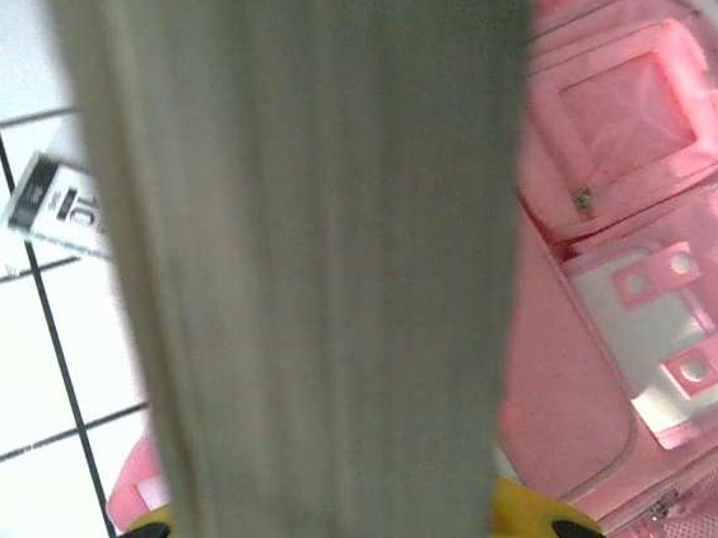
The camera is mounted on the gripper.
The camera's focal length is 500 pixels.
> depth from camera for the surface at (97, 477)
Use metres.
0.276 m
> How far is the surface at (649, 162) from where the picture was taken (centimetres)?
33.3 cm
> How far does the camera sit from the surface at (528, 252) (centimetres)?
29.1 cm
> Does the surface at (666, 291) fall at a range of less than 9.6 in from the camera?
no
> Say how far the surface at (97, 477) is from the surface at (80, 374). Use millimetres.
60 mm
